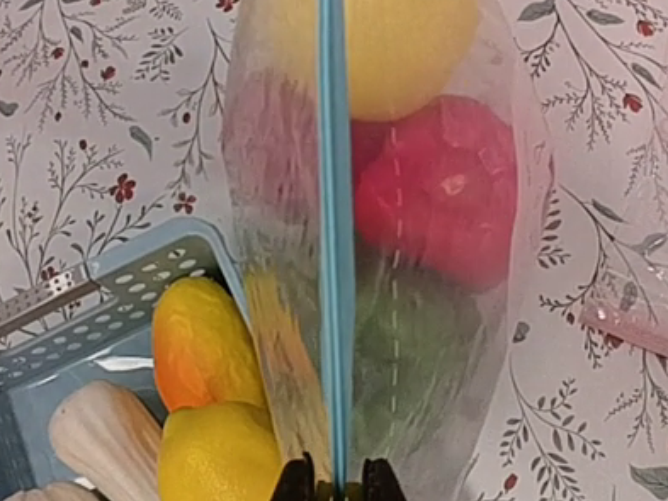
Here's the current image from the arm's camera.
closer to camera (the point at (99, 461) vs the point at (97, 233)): The point at (99, 461).
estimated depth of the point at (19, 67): 401 millimeters.
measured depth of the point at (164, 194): 359 millimeters.
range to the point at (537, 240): 334 millimeters.
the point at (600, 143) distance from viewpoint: 350 millimeters.
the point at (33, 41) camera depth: 408 millimeters.
